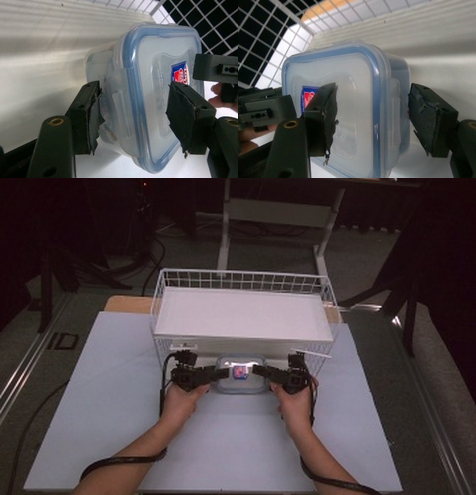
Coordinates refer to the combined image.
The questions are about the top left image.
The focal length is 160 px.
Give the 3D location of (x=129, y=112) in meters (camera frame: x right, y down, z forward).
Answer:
(0.006, 0.012, 0.084)

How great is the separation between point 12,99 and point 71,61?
60 mm

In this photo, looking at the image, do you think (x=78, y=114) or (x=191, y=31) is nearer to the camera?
(x=78, y=114)

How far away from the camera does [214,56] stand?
0.137 metres

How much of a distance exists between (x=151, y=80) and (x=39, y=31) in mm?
114

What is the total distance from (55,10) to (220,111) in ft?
1.155

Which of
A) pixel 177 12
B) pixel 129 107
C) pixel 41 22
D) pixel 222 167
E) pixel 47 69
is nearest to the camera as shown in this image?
pixel 222 167

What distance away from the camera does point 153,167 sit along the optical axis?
92mm

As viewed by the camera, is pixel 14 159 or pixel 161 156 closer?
pixel 14 159

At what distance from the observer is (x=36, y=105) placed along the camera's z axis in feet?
0.367

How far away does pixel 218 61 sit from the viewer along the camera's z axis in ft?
0.454

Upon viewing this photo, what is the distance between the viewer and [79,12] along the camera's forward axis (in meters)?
0.194

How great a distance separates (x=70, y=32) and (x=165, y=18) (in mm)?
225

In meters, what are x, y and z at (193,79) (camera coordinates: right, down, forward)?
(0.073, -0.009, 0.158)

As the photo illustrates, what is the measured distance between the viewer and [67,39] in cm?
15.9

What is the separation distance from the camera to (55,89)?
12.6 cm

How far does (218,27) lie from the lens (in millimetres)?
265
